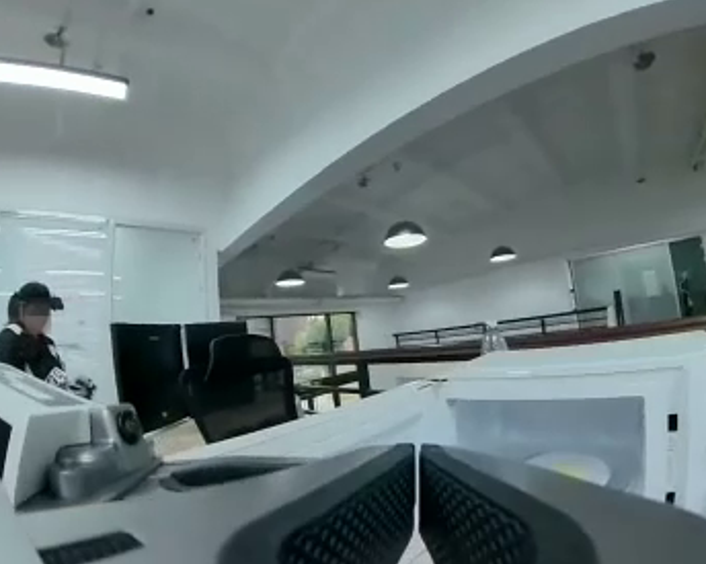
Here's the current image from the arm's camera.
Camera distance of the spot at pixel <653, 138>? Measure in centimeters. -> 265.0 cm
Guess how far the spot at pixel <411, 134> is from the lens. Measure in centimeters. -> 161.4 cm
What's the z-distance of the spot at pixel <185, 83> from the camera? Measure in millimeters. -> 2519 mm
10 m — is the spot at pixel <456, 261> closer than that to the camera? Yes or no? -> yes
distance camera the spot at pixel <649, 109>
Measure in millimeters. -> 2260 mm
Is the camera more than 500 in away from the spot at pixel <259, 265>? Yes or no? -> no
